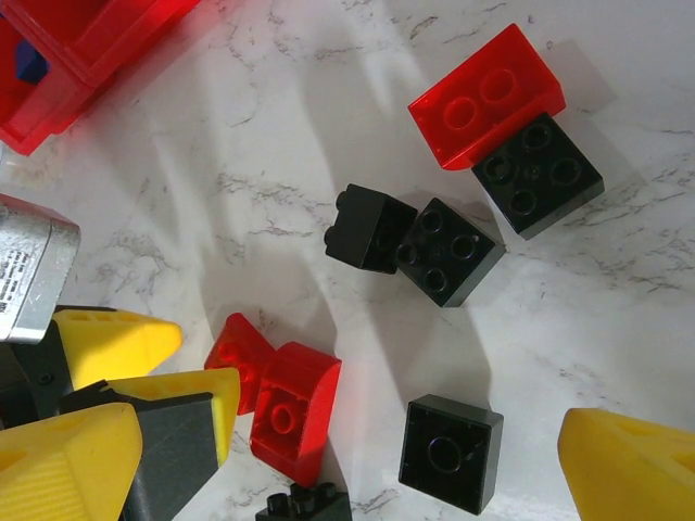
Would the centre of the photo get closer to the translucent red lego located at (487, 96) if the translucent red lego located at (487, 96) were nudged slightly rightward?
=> No.
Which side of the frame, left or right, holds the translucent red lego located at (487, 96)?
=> Right.
